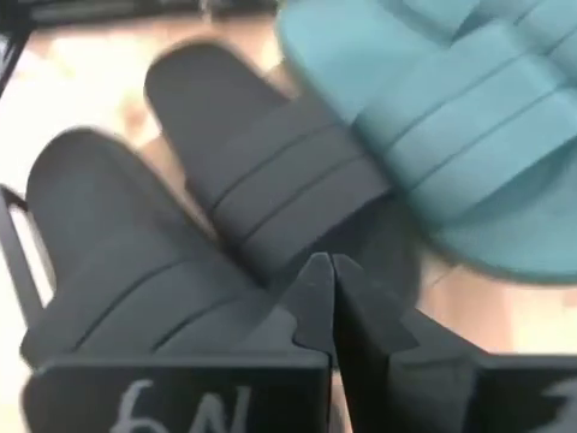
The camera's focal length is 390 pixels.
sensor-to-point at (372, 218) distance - 198 millimetres.
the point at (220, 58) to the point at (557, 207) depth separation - 69 millimetres.
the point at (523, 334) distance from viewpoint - 330 millimetres.
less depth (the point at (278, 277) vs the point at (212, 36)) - The point at (278, 277).
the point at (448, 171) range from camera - 185 millimetres.
